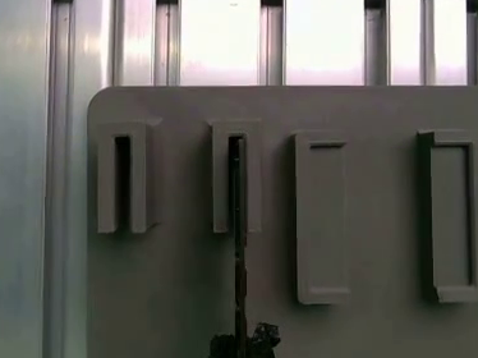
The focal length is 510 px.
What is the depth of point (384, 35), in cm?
19.3
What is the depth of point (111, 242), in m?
0.180
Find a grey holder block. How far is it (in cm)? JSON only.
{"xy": [451, 157], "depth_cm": 17.4}
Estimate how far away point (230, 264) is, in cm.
18.1
